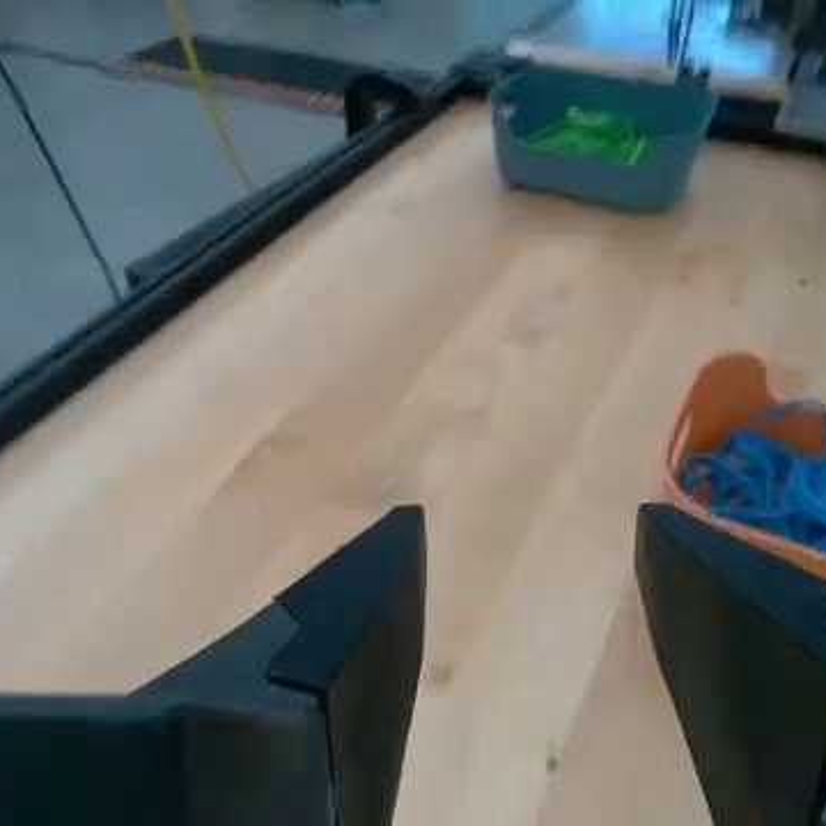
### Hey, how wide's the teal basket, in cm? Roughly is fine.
14 centimetres

